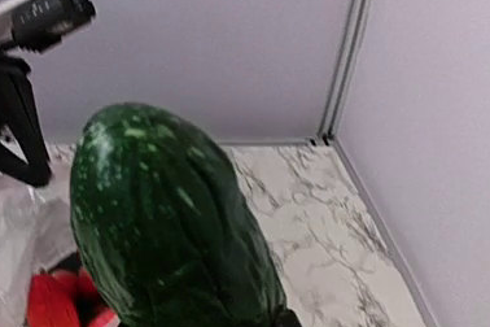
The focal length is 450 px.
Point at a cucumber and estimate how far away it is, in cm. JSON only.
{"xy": [170, 239], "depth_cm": 6.8}
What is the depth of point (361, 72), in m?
0.824
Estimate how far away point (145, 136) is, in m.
0.070
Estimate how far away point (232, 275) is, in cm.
7.3
